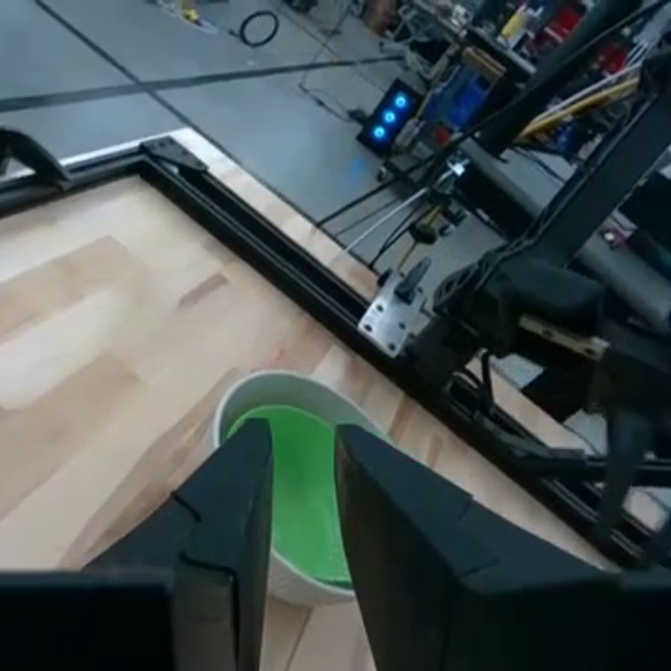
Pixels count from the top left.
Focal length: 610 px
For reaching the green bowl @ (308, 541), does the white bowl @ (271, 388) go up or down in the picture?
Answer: down
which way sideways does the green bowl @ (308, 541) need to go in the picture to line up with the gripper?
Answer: left
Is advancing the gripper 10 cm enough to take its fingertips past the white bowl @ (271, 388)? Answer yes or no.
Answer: no
